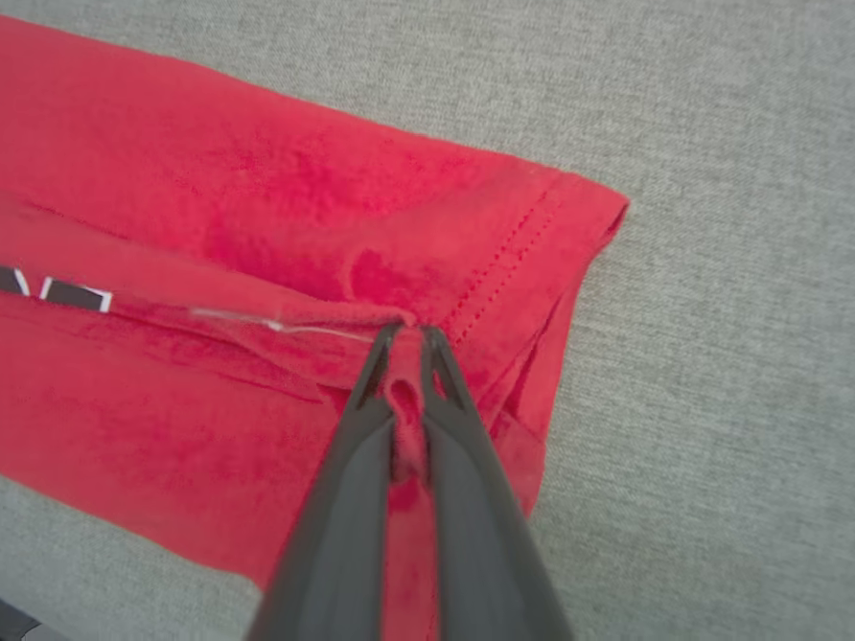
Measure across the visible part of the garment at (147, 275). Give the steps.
Real size ≈ 15.2 cm
Edges: (80, 508), (207, 69)
Apparent size = √((207 − 80)² + (508 − 69)²) = 457 px
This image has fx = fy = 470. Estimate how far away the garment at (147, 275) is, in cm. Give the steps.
Depth = focal length × real size ÷ apparent size = 470 × 15.2 ÷ 457 = 15.6 cm
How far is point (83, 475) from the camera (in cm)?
15.1
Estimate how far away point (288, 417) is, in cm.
13.9
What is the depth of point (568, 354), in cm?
12.8
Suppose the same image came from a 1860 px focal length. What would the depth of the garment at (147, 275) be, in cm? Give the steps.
Depth = focal length × real size ÷ apparent size = 1860 × 15.2 ÷ 457 = 61.9 cm
